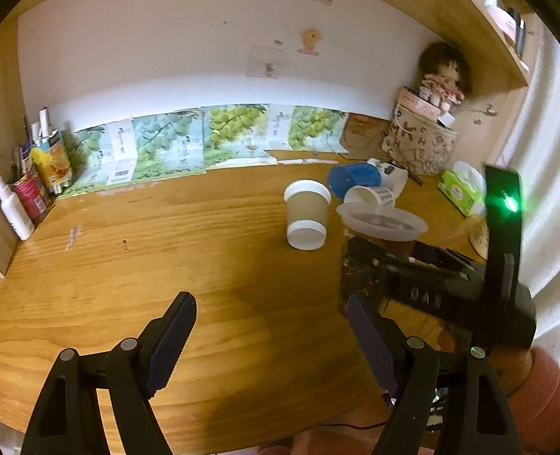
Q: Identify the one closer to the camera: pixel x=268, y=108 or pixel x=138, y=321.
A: pixel x=138, y=321
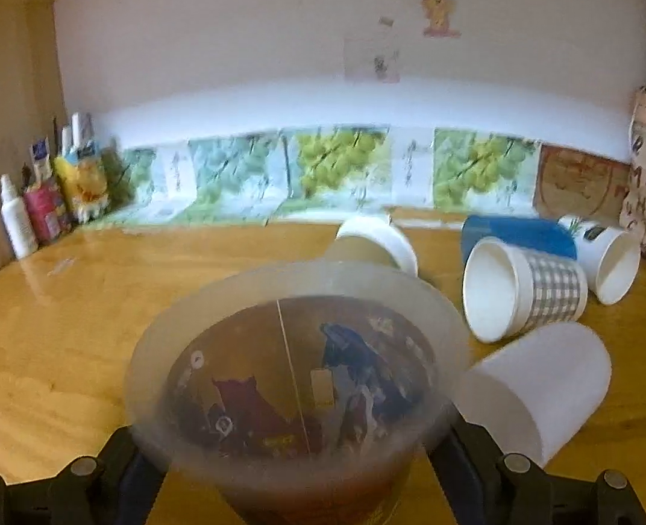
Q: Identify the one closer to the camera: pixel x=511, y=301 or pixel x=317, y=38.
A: pixel x=511, y=301
